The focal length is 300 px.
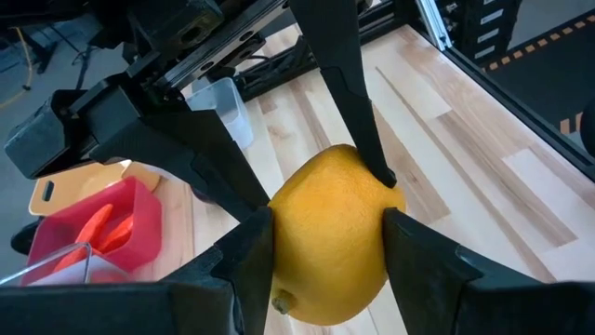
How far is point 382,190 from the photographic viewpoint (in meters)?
0.11

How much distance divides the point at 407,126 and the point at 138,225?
0.41 m

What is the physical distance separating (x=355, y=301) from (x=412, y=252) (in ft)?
0.09

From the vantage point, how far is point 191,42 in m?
0.10

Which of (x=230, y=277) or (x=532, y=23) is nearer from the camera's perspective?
(x=230, y=277)

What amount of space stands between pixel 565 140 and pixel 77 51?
4.32 m

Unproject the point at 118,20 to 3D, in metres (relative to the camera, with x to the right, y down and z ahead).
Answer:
(-0.060, -0.049, 0.099)

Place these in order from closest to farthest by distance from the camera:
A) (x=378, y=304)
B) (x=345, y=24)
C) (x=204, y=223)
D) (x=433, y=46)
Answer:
(x=345, y=24)
(x=378, y=304)
(x=204, y=223)
(x=433, y=46)

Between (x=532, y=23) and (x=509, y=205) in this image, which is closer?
(x=509, y=205)

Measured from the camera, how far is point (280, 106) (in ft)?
1.81

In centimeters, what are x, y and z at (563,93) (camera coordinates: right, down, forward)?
(112.1, -32.8, 126.8)

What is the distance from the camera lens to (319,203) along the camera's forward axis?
0.10 metres

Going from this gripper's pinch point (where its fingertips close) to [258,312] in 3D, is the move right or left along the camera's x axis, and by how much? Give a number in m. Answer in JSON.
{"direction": "left", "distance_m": 0.021}

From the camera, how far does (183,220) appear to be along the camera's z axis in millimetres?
476

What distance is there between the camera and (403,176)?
39.5 cm

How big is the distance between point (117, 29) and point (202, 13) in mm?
31

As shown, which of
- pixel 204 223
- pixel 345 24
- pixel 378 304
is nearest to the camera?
pixel 345 24

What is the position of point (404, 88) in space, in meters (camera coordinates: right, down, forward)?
(0.166, -0.130, 0.477)

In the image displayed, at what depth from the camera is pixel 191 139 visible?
0.397 ft

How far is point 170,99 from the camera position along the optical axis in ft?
0.42

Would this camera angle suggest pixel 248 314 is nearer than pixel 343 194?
Yes

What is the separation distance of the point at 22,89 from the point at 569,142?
4495 millimetres

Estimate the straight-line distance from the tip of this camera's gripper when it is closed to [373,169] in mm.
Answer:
26

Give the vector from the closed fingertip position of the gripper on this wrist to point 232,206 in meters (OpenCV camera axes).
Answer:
(-0.038, -0.004, 0.016)

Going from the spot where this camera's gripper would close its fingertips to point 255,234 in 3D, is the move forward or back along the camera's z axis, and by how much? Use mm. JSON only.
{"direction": "back", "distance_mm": 27}

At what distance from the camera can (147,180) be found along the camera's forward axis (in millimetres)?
503

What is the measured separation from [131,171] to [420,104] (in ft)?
1.51
